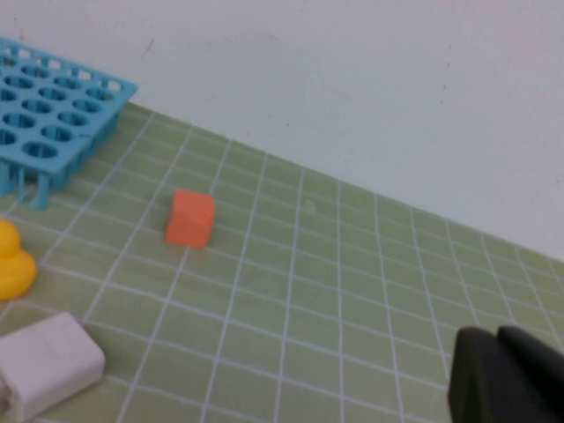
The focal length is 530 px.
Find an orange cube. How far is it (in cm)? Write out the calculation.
Position in the image: (191, 218)
Opposite edges: (185, 245), (196, 193)
Size in the image = √((196 − 185)² + (245 − 193)²) = 53 px
Actual size ≈ 4.9 cm
Depth = focal length × actual size / size in the image = 530 × 4.9 / 53 = 49.0 cm
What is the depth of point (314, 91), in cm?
63.8
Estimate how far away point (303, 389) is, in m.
0.40
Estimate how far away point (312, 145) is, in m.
0.68
